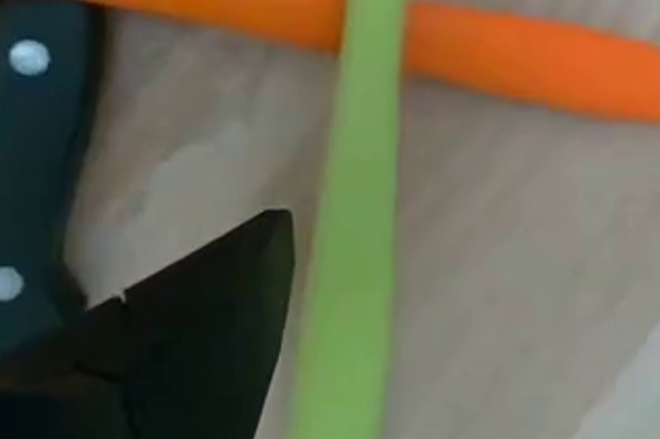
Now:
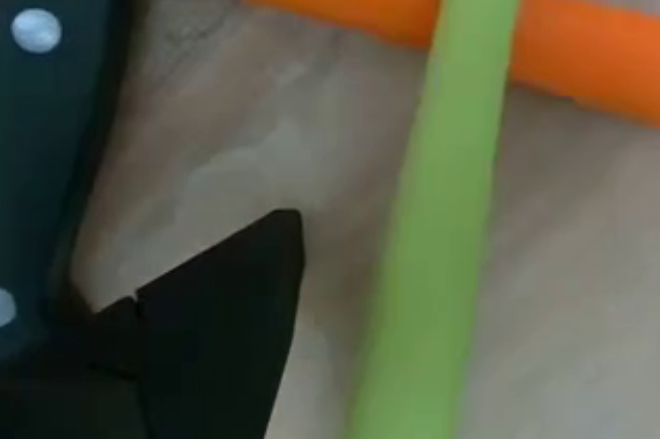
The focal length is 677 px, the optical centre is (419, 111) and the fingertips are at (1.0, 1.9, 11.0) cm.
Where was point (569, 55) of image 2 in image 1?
[454, 51]
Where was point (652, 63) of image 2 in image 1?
[522, 53]
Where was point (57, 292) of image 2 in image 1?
[55, 272]
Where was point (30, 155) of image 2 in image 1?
[28, 159]
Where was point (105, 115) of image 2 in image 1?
[86, 125]
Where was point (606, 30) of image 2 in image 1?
[486, 30]
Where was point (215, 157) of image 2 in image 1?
[176, 153]
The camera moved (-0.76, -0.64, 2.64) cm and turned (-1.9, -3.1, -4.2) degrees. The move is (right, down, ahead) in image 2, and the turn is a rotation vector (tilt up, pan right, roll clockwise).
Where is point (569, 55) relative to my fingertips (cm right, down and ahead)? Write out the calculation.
Match in image 1: (454, 51)
Lens distortion: small
Without the rotation = (454, 51) rotated by (1.9, 3.1, 4.2) degrees = (496, 32)
Parallax in x = 496 - 569 = -73 px
Pixels from centre = 496 - 419 = 77 px
Depth = (focal length * move right - pixels from centre * move ahead) / parallax = (677 * (-0.76) - 77 * 2.64) / (-73) = (-514.52 - 203.28) / (-73) = -717.8 / (-73) = 9.8 cm
Right of the camera = (x - centre x) * depth / focal length = (569 - 419) * 9.8 / 677 = 2.2 cm
Down from the camera = (y - centre y) * depth / focal length = (55 - 111) * 9.8 / 677 = -0.8 cm
From the fingertips = (right, down, depth) - fingertips = (2.2, -0.8, 9.8) - (1.0, 1.9, 11.0) = (1.2, -2.7, -1.2) cm
Between the fingers? no
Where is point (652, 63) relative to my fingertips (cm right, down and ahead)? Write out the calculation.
Match in image 1: (522, 53)
Lens distortion: small
Without the rotation = (522, 53) rotated by (1.9, 3.1, 4.2) degrees = (565, 39)
Parallax in x = 565 - 652 = -87 px
Pixels from centre = 565 - 419 = 146 px
Depth = (focal length * move right - pixels from centre * move ahead) / parallax = (677 * (-0.76) - 146 * 2.64) / (-87) = (-514.52 - 385.44) / (-87) = -899.96 / (-87) = 10.3 cm
Right of the camera = (x - centre x) * depth / focal length = (652 - 419) * 10.3 / 677 = 3.5 cm
Down from the camera = (y - centre y) * depth / focal length = (63 - 111) * 10.3 / 677 = -0.7 cm
From the fingertips = (right, down, depth) - fingertips = (3.5, -0.7, 10.3) - (1.0, 1.9, 11.0) = (2.5, -2.6, -0.7) cm
Between the fingers? no
